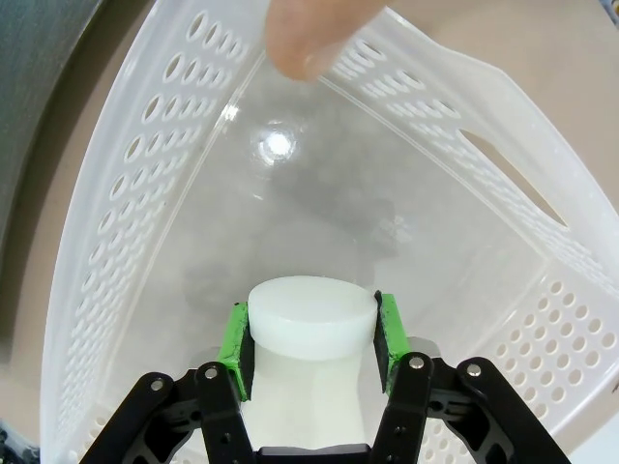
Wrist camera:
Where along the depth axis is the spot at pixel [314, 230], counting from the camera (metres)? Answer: 0.156m, roughly.
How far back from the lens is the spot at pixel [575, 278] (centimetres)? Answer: Around 14.5cm.
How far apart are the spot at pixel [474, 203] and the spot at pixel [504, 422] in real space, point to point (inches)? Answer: ~4.2in
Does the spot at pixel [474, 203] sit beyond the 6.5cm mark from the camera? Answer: Yes
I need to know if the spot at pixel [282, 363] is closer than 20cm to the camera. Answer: Yes
